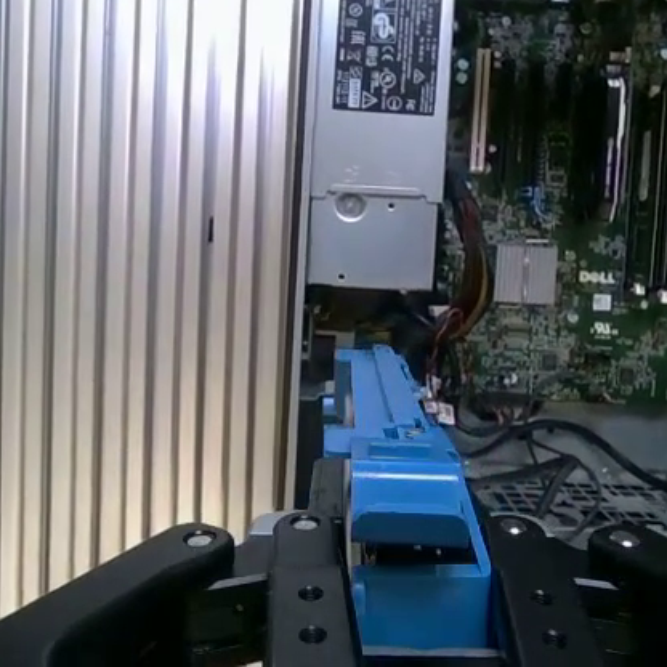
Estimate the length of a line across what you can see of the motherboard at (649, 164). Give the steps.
Actual size ≈ 29.4 cm
Opposite edges: (649, 7), (649, 406)
Apparent size = 406 − 7 = 399 px
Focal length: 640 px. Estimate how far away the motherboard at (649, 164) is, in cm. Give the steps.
Distance from the camera = focal length × actual size / apparent size = 640 × 29.4 / 399 = 47.2 cm
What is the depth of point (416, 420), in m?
0.154
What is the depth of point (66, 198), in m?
0.492
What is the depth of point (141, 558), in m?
0.100
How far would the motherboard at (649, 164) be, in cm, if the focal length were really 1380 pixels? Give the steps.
Distance from the camera = focal length × actual size / apparent size = 1380 × 29.4 / 399 = 101.7 cm
